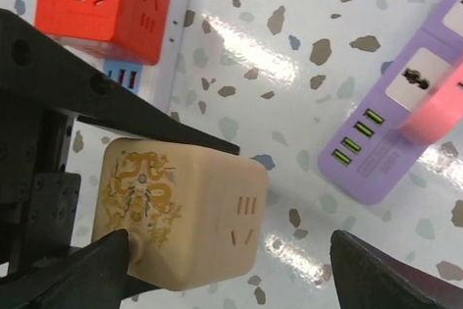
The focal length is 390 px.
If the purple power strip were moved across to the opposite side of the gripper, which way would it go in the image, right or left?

left

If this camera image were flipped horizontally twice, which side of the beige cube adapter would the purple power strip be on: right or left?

right

